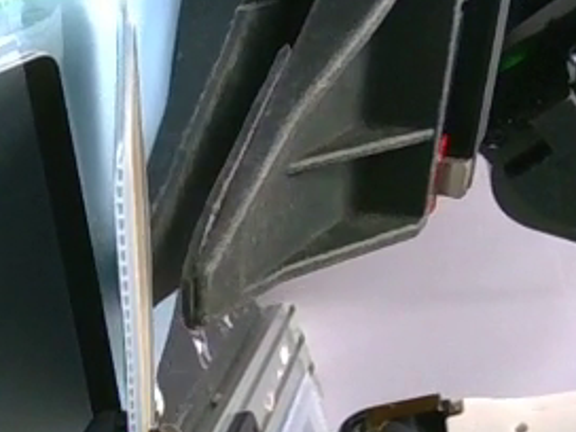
### please estimate depth for the spot at (15, 115)
138 mm

### What's the z-distance of the spot at (189, 149) from the camera?
183 mm

### quick q: the spot at (295, 204) under 140 mm from the cam?
Nope

### Check which of the spot at (416, 369) and the spot at (346, 227) is farther from the camera.
The spot at (416, 369)

### Tell me which of the spot at (346, 145) and the spot at (242, 409) is more distant from the lens.
The spot at (242, 409)

### Checking: how far is the spot at (242, 409) from the spot at (416, 369)?
223 mm

